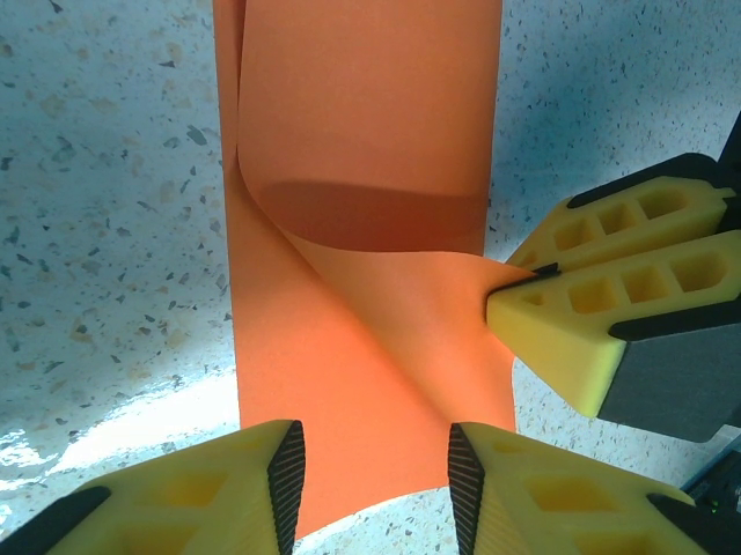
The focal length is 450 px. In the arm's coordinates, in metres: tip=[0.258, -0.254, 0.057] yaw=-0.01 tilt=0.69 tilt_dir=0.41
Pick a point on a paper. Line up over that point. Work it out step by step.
Paper: pixel (359, 140)
Where the gripper would land: (280, 368)
Gap right in the picture ≈ 0.027 m
Gap up in the picture ≈ 0.064 m
Picture right, in the arm's axes = (cos(yaw), sin(yaw)) = (cos(-0.01), sin(-0.01)) = (1.000, -0.010)
Picture up, in the arm's axes = (-sin(yaw), cos(yaw)) = (0.010, 1.000)
Move = gap right · picture right + gap up · picture up = 0.027 · (1.000, -0.010) + 0.064 · (0.010, 1.000) = (0.028, 0.064) m
Goal = tip + move = (0.258, -0.254) + (0.028, 0.064) = (0.286, -0.190) m
Length of the move = √(0.028² + 0.064²) = 0.070 m
Lined up before moving (within 0.02 m)? 0.070 ≥ 0.02, so no
